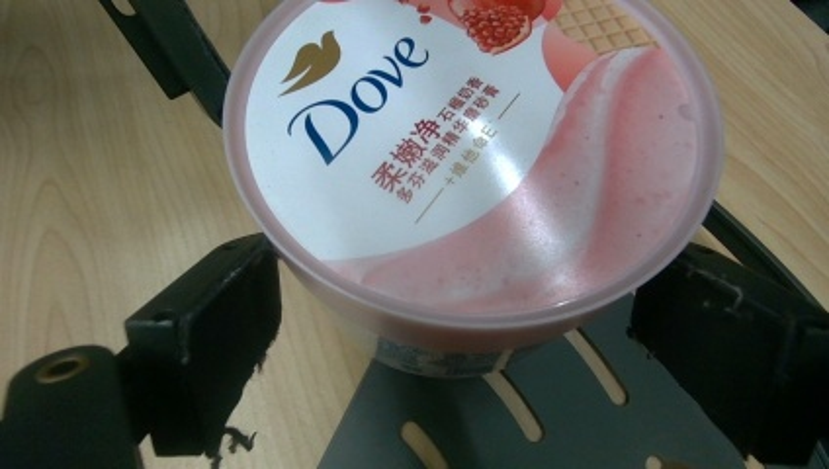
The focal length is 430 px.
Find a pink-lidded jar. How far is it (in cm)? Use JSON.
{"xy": [474, 141], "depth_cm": 7.0}
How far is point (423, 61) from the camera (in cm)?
7.6
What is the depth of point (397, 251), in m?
0.065
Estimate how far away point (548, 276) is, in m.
0.064
